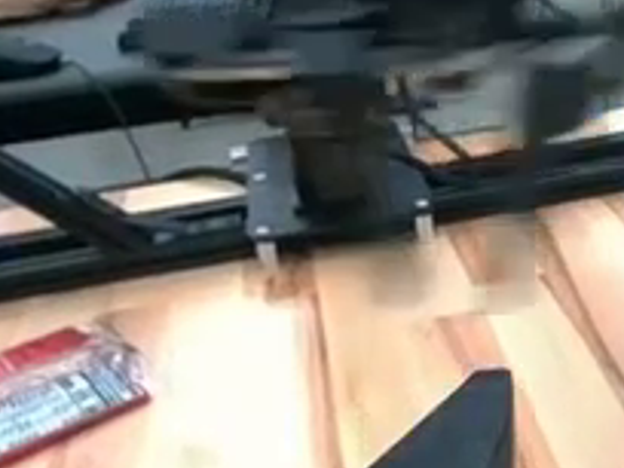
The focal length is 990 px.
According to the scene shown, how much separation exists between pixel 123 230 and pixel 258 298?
0.385ft

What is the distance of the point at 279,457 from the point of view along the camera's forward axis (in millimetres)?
487

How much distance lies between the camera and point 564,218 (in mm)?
674

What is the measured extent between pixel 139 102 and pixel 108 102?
0.027 m

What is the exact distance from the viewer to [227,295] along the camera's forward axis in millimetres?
659

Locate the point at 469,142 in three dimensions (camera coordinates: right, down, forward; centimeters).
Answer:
(12.8, -7.4, 79.1)

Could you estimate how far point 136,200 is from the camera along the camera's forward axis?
827 mm

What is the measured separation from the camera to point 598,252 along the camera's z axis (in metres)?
0.616

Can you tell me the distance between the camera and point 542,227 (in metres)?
0.665

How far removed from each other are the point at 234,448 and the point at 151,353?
0.404 feet

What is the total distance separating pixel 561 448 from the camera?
44.7 cm

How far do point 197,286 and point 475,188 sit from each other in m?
0.204

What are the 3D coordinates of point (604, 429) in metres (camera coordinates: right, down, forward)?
(0.137, 0.093, 0.451)

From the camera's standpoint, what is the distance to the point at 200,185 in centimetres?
84.8

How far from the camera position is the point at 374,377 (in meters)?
0.536

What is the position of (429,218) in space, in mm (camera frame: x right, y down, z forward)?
(83, -10, 683)
